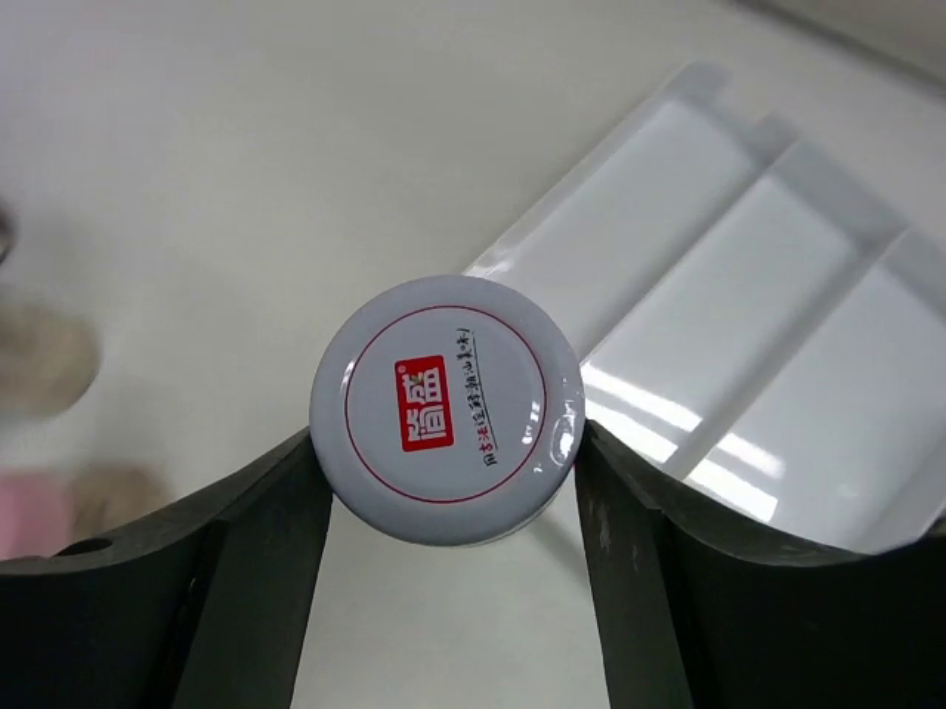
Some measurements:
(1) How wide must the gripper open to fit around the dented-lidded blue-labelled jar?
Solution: 59 millimetres
